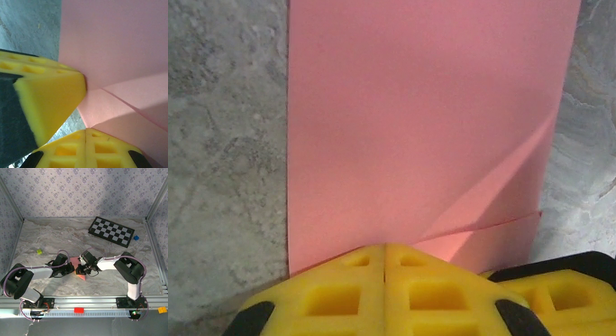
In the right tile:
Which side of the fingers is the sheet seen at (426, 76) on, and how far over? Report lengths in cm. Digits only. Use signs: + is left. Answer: -1.1
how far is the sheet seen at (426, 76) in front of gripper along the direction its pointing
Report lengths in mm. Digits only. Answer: 19
